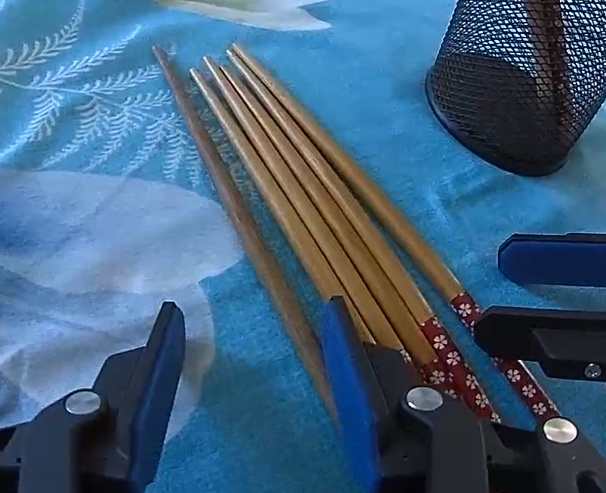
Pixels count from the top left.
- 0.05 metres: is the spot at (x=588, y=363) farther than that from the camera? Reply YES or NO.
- YES
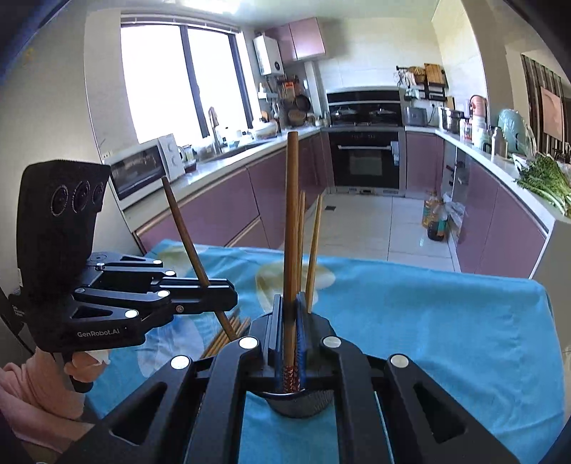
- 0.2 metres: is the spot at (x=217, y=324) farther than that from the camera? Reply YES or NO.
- YES
